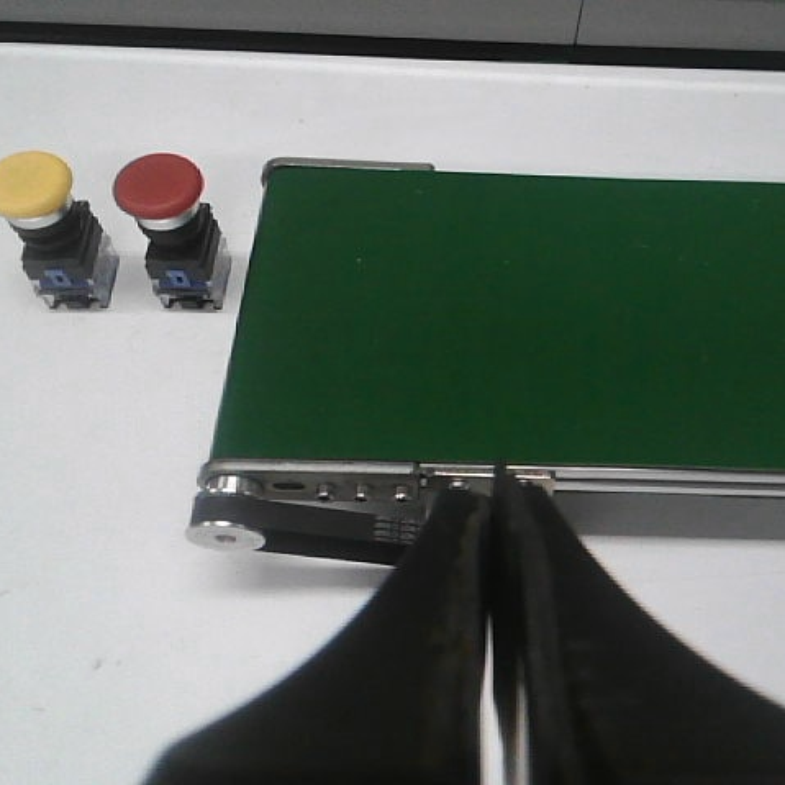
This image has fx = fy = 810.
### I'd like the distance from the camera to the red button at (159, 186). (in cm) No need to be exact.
36

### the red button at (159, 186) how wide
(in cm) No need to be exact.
4

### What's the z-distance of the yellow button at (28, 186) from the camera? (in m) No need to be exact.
0.36

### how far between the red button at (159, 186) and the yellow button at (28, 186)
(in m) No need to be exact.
0.06

